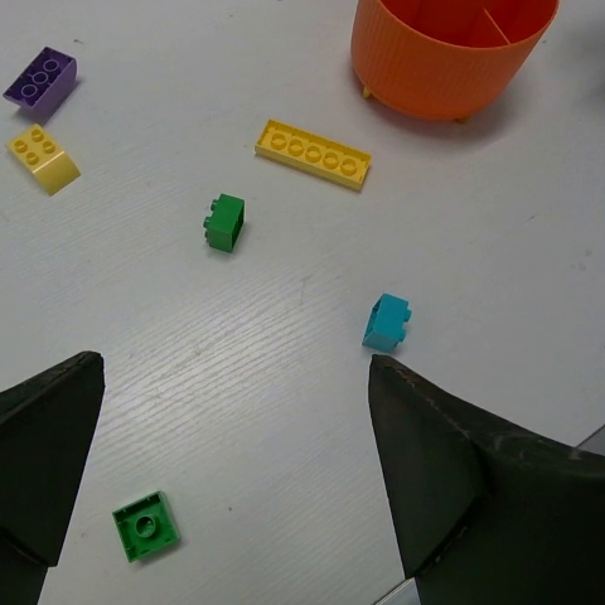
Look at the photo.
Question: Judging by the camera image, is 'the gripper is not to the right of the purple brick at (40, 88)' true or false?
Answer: false

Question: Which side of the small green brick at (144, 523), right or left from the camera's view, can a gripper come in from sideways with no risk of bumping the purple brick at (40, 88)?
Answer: right

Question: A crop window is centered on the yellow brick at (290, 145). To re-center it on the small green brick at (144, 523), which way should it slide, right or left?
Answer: left

